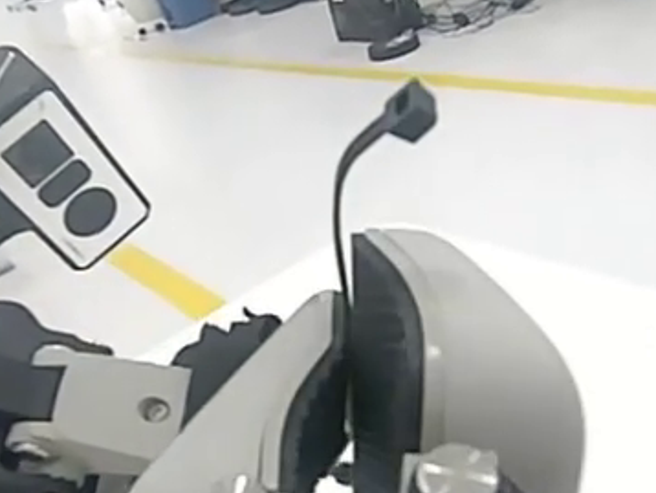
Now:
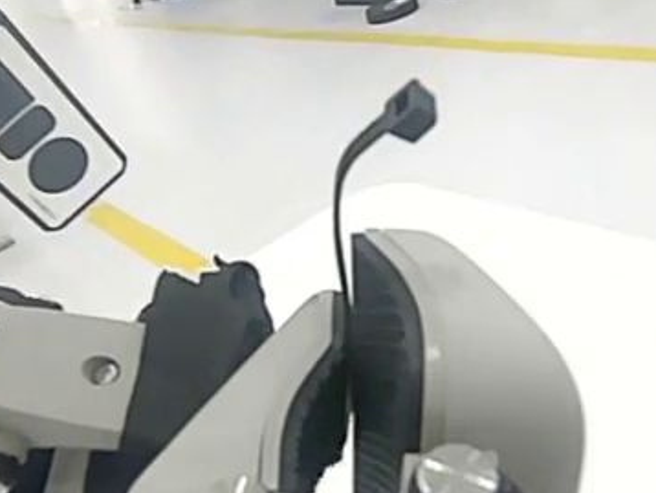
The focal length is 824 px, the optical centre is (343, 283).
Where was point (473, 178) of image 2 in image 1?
[476, 218]
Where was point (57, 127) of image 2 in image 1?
[92, 178]
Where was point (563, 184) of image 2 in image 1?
[559, 221]
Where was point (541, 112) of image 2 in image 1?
[539, 150]
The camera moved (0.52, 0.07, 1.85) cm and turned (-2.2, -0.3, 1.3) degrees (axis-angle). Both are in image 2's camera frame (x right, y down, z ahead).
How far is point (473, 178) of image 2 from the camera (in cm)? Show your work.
Same point in image 1: (476, 218)
Lens distortion: small
Corrected for the turn = (476, 218) rotated by (2.2, 0.3, -1.3) degrees = (479, 183)
Disparity in x = 479 - 473 = 6 px, too small to triangulate
Estimated depth: about 212.3 cm
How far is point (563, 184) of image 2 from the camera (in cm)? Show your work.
Same point in image 1: (559, 221)
Lens distortion: small
Corrected for the turn = (559, 221) rotated by (2.2, 0.3, -1.3) degrees = (563, 184)
Disparity in x = 563 - 563 = 0 px, too small to triangulate
Estimated depth: about 195.7 cm
